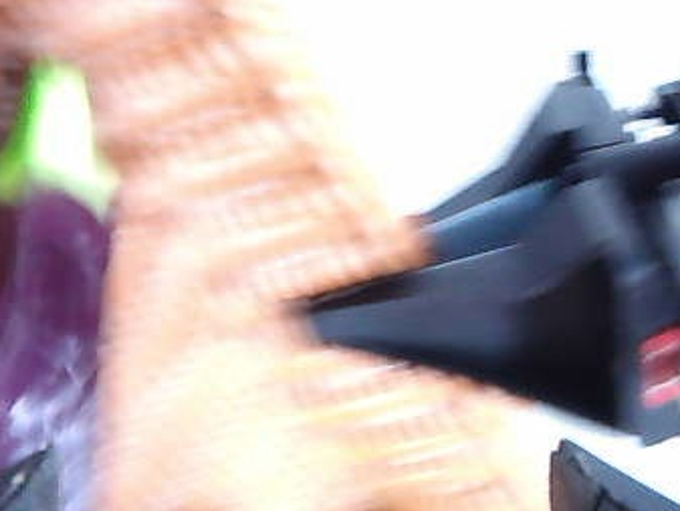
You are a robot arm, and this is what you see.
which is nearer, the eggplant at x=29, y=328 or the spot at x=166, y=168
Reply in plain English.
The eggplant at x=29, y=328, I think.
Measure the spot at x=364, y=176 to the spot at x=23, y=346, straight line. Reply in plain English.
Just about 3.7 in.
Judging by depth only, is the spot at x=364, y=176 nearer to the viewer than the spot at x=55, y=318? Return a boolean.
False
Estimate how far the spot at x=444, y=366 lies from the spot at x=55, y=318 in the physical scene. Reply in plain English.
3.5 in
how far away is the spot at x=444, y=366 from the camera in this shot
Reply in plain English.
8.6 in, roughly.
